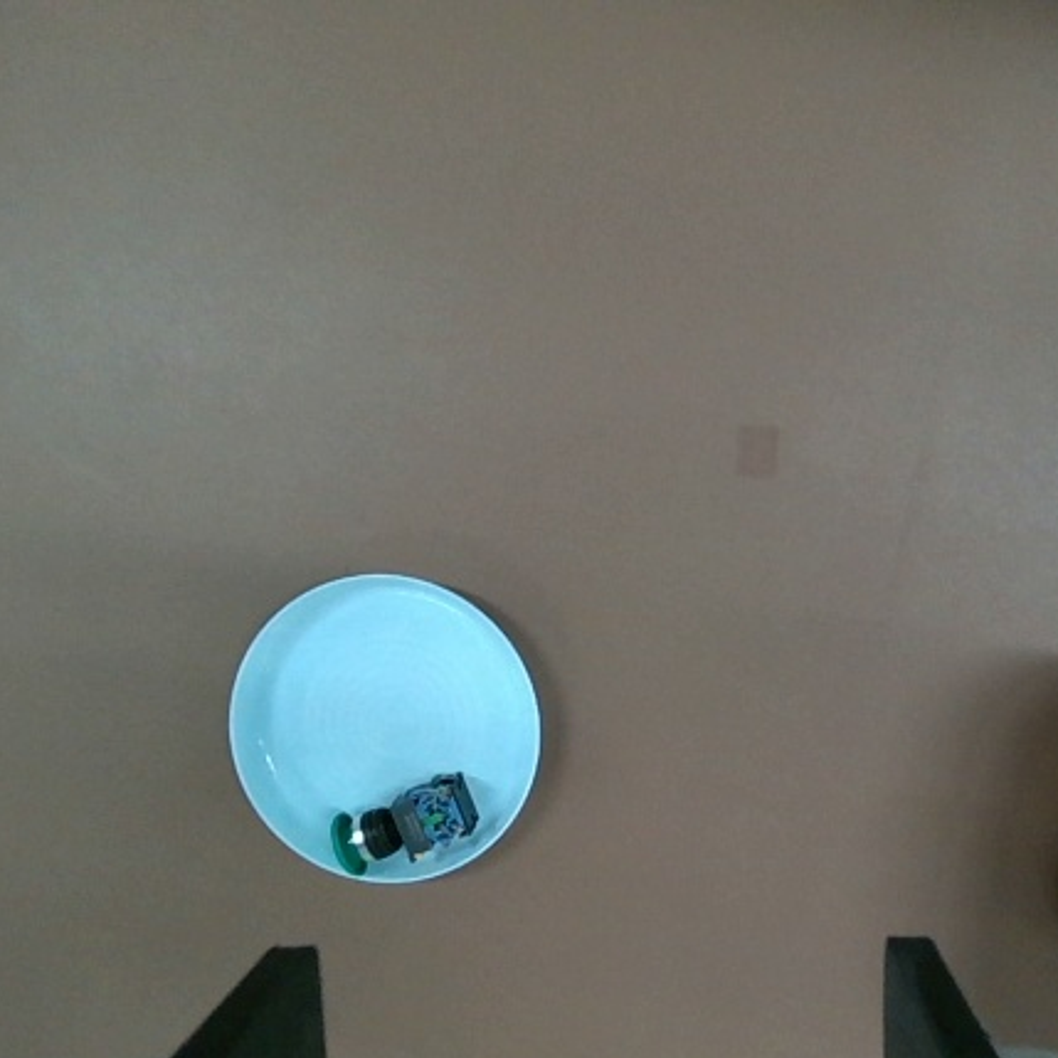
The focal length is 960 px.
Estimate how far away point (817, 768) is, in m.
0.570
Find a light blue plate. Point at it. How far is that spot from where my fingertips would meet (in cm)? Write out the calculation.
Where the fingertips would meet: at (609, 964), depth ≈ 16.4 cm
Light blue plate: at (378, 684), depth ≈ 57.5 cm
Ahead = object depth - fingertip depth = 57.5 - 16.4 = 41.1 cm
Right of the fingertips ≈ -16.5 cm
Down from the fingertips ≈ -1.3 cm
Distance = √(ahead² + right² + down²) = √(41.1² + (-16.5)² + (-1.3)²) = 44.3 cm
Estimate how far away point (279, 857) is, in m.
0.590
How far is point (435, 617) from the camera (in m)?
0.567
